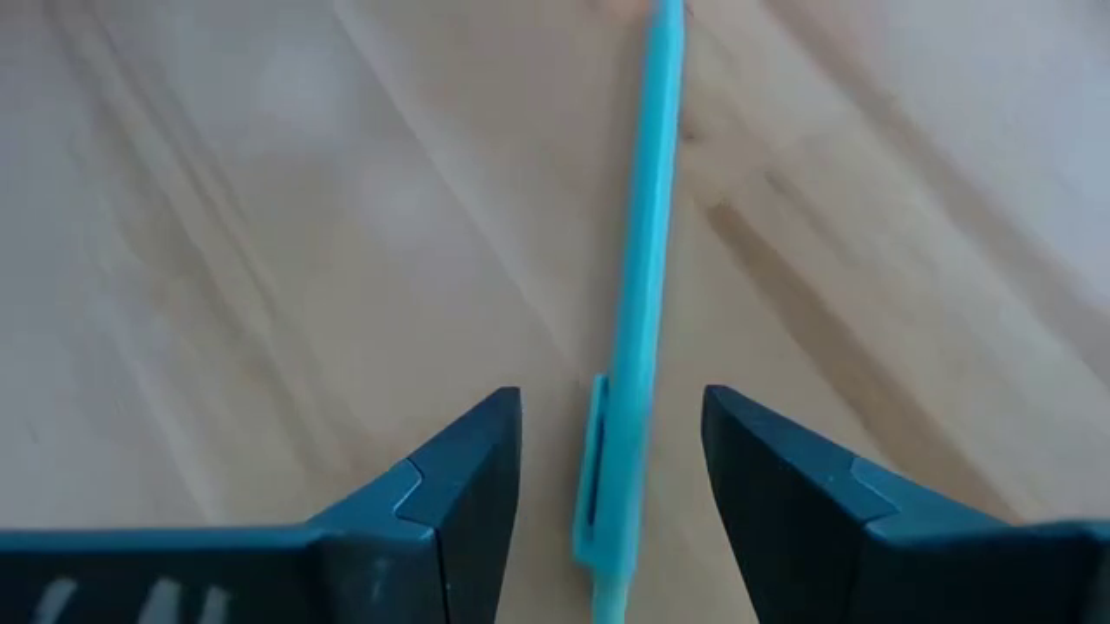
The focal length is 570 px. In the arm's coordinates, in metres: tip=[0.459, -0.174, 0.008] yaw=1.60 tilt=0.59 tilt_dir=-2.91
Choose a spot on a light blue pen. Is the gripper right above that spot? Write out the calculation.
Light blue pen: pixel (640, 297)
Where the gripper would land: (620, 410)
Error right in the image ≈ 0.005 m
Error up in the image ≈ 0.024 m
Image right, in the arm's axes = (cos(yaw), sin(yaw)) = (cos(1.60), sin(1.60)) = (-0.029, 1.000)
Image up, in the arm's axes = (-sin(yaw), cos(yaw)) = (-1.000, -0.029)
Move = error right · image right + error up · image up = 0.005 · (-0.029, 1.000) + 0.024 · (-1.000, -0.029) = (-0.024, 0.004) m
Target = tip + move = (0.459, -0.174) + (-0.024, 0.004) = (0.435, -0.170) m
Distance to move = √((-0.024)² + 0.004²) = 0.024 m
Lined up (within 0.02 m)? 0.024 ≥ 0.02, so no
